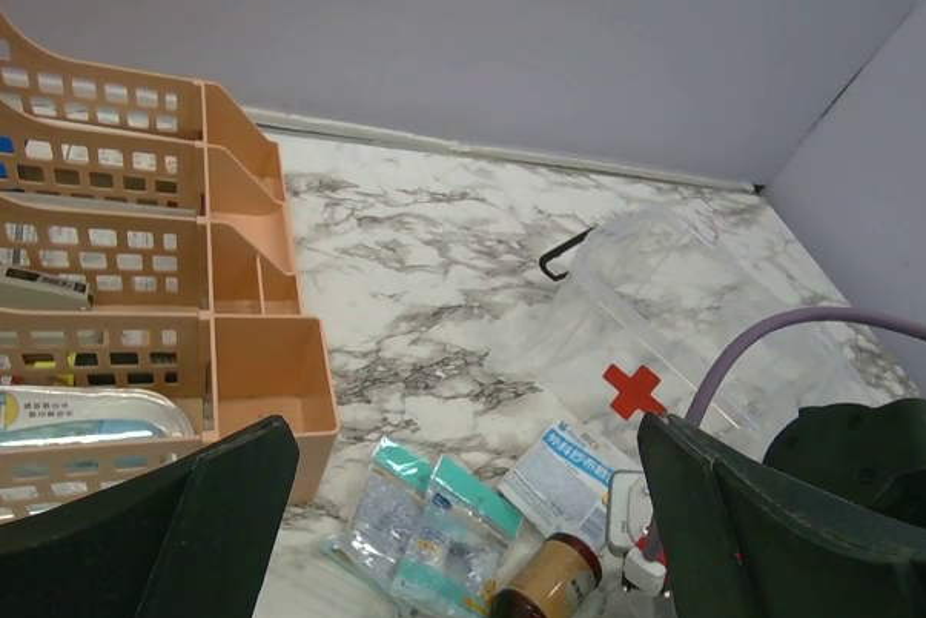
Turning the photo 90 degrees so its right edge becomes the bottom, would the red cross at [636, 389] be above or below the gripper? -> Below.
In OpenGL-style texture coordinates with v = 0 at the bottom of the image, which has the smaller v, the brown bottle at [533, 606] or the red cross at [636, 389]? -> The brown bottle.
